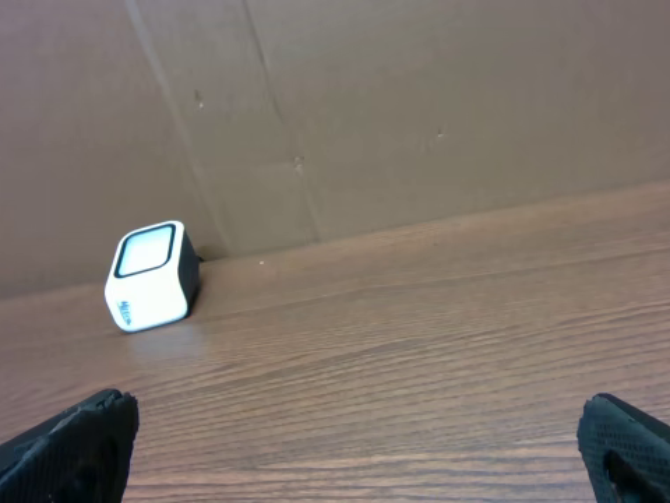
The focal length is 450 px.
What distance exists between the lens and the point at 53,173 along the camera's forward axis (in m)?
0.690

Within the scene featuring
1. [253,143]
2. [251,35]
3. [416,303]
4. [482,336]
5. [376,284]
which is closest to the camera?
[482,336]

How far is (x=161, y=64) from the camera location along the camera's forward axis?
0.590 m

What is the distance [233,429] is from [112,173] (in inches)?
18.23

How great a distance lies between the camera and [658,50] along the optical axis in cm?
48.8

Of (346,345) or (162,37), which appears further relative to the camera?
(162,37)

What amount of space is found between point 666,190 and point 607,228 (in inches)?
4.59

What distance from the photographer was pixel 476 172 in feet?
1.916

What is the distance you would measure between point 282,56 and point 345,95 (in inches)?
3.52

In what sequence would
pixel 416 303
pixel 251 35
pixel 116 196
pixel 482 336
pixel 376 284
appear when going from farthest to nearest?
pixel 116 196, pixel 251 35, pixel 376 284, pixel 416 303, pixel 482 336

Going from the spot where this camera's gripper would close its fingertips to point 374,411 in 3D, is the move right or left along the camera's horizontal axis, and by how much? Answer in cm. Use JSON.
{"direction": "right", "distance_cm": 2.4}

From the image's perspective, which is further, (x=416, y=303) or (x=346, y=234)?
(x=346, y=234)

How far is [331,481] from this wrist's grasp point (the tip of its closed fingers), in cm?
23.6

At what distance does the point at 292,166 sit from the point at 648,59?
45.2 centimetres

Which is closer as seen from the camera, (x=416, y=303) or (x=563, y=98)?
(x=416, y=303)

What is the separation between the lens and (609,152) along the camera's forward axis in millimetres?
544

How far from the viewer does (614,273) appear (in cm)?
40.7

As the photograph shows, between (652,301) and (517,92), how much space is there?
0.295 meters

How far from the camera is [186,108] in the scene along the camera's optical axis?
61.0 cm

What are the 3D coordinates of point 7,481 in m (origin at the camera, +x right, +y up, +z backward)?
(-0.045, -0.032, -0.066)

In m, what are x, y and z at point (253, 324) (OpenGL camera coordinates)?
(-0.088, -0.080, -0.505)

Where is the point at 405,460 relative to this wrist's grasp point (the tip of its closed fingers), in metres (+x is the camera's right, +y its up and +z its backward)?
(0.040, -0.104, -0.202)

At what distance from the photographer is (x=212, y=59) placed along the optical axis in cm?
57.5

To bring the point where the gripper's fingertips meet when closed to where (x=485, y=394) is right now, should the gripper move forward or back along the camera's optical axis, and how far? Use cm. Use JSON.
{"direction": "forward", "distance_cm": 23.1}

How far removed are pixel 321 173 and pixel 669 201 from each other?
426 millimetres

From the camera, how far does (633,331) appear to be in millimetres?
336

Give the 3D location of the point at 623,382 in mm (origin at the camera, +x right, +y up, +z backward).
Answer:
(200, -91, -298)
